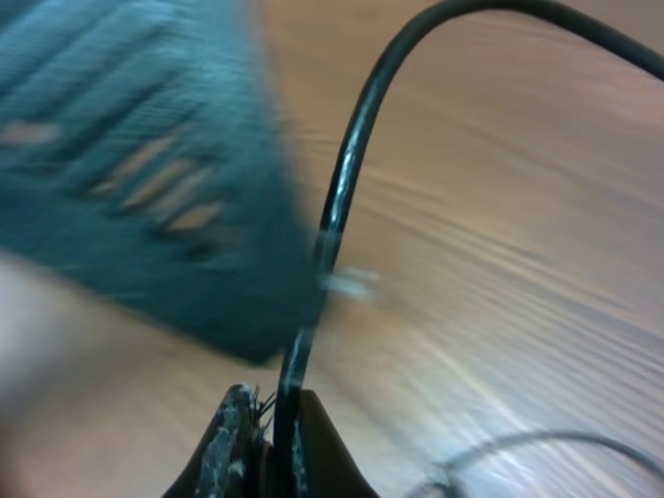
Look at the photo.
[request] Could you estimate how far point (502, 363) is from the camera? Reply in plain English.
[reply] 37.3 cm.
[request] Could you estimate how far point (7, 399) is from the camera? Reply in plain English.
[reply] 43.4 cm.
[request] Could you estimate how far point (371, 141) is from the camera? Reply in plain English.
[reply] 50.3 cm.
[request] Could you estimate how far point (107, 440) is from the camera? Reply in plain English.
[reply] 39.7 cm.
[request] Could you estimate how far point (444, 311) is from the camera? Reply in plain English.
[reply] 40.0 cm.
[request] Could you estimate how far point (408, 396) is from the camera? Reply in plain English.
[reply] 37.3 cm.
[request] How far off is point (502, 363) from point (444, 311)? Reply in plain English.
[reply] ~6.0 cm
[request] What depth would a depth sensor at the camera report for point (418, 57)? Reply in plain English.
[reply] About 55.0 cm from the camera.
